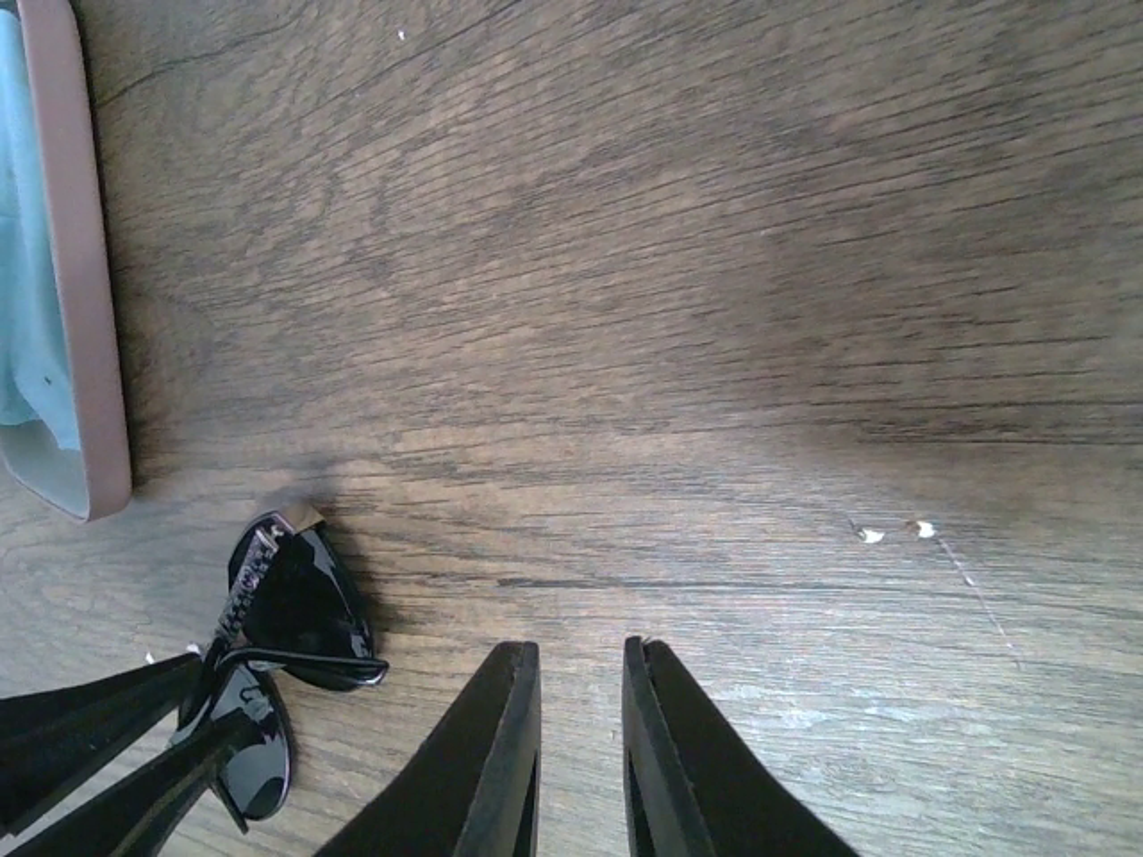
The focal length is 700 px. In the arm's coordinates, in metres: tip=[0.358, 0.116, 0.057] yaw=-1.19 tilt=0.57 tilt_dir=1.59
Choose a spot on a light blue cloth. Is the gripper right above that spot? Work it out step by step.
Light blue cloth: pixel (33, 347)
Where the gripper would land: (701, 562)
Error right in the image ≈ -0.224 m
Error up in the image ≈ 0.028 m
Image right, in the arm's axes = (cos(yaw), sin(yaw)) = (cos(-1.19), sin(-1.19)) = (0.372, -0.928)
Image up, in the arm's axes = (-sin(yaw), cos(yaw)) = (0.928, 0.372)
Move = error right · image right + error up · image up = -0.224 · (0.372, -0.928) + 0.028 · (0.928, 0.372) = (-0.057, 0.218) m
Target = tip + move = (0.358, 0.116) + (-0.057, 0.218) = (0.301, 0.334) m
Distance to move = √((-0.057)² + 0.218²) = 0.225 m
Lined up (within 0.02 m)? 0.225 ≥ 0.02, so no
